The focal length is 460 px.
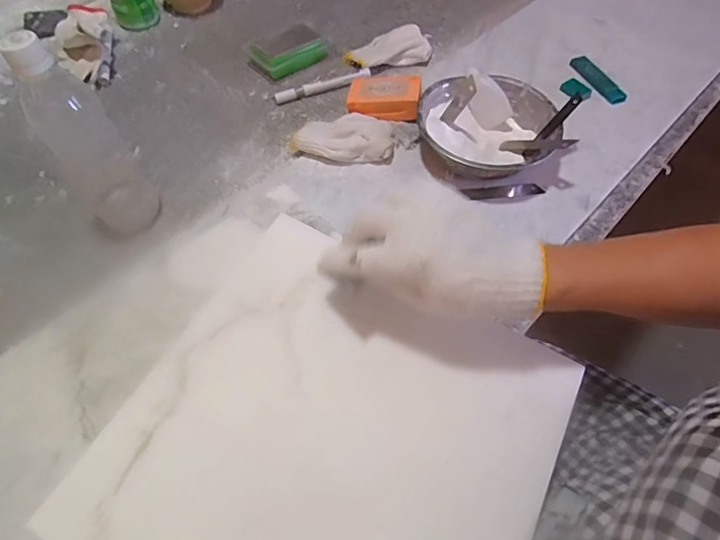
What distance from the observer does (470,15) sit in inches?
29.51

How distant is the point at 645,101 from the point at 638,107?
0.67 inches

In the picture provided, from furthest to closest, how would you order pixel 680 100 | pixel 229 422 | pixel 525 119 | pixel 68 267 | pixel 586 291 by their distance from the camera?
pixel 680 100, pixel 525 119, pixel 68 267, pixel 229 422, pixel 586 291

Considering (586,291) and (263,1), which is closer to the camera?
(586,291)

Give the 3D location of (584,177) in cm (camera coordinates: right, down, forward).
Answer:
(26.7, -11.0, 54.4)

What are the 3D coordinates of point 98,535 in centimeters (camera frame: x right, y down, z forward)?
(-17.1, 17.3, 29.8)

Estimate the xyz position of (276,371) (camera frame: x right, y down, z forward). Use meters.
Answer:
(-0.067, 0.083, 0.370)

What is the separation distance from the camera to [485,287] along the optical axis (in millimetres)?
312

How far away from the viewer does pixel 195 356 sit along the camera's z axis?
0.371 metres

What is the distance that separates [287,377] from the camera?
370mm

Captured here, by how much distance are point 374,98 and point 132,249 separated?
335 mm

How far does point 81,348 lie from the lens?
403 millimetres

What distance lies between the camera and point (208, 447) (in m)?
0.342

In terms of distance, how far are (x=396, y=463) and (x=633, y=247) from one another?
23.9 centimetres

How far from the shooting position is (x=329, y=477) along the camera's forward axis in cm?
35.1

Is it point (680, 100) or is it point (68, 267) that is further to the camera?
point (680, 100)

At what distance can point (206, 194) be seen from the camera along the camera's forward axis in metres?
0.540

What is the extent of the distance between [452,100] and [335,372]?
1.219 ft

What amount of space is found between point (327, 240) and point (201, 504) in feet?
0.761

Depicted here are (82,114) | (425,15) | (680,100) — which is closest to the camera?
(82,114)

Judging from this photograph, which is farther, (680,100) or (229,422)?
(680,100)

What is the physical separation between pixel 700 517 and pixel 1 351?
0.541 metres

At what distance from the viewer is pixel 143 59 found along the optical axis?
69.5 centimetres
